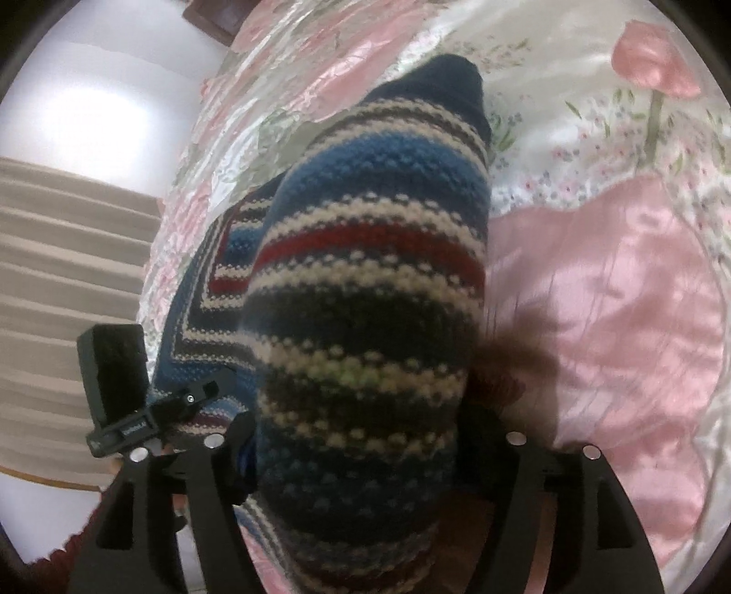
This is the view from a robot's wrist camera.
What's nearer the camera in this picture, the surface at (485,466) or the surface at (540,174)? Tell me briefly.
The surface at (485,466), it seems.
Is it the case that the garment at (374,283) lies farther from the camera than the surface at (196,386)? True or false?
False
How far from the camera would you say the surface at (521,497) is? Tell me briefly.
Roughly 1.8 in.
When you look at this picture and think about how far things are from the camera, which would you say is nearer, the surface at (564,172) or the surface at (268,378)? Tell me briefly.
The closer one is the surface at (268,378).
